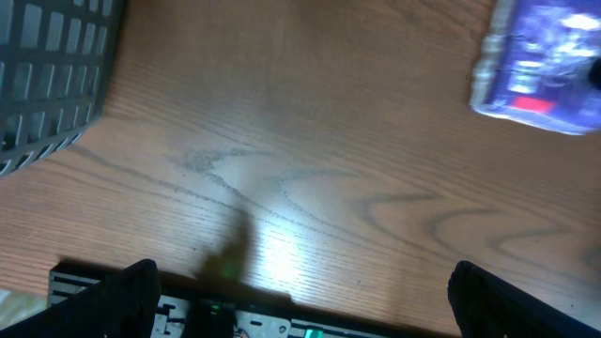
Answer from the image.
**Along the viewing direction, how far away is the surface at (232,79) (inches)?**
About 13.2 inches

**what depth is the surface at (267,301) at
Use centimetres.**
About 41.4 centimetres

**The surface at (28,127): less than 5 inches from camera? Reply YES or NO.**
NO

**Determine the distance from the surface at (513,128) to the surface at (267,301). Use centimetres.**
About 38.8 centimetres

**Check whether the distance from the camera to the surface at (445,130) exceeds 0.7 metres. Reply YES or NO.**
NO

